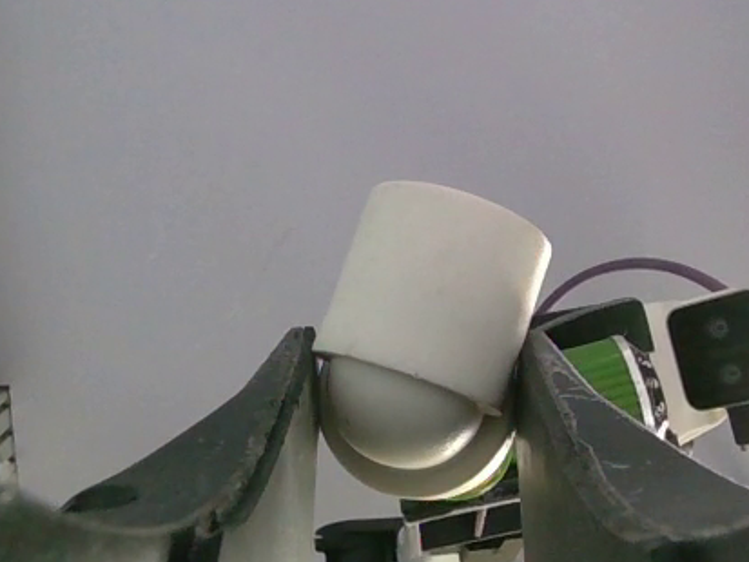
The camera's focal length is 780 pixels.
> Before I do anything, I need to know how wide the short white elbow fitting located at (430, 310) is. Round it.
3 centimetres
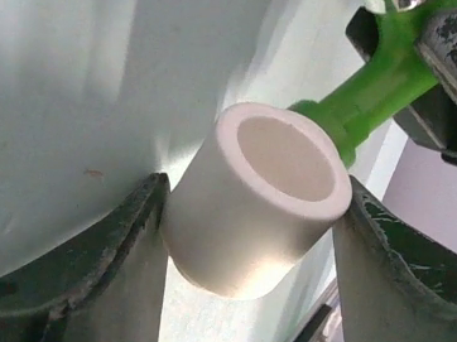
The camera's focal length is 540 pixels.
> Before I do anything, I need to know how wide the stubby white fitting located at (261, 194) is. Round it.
3 centimetres
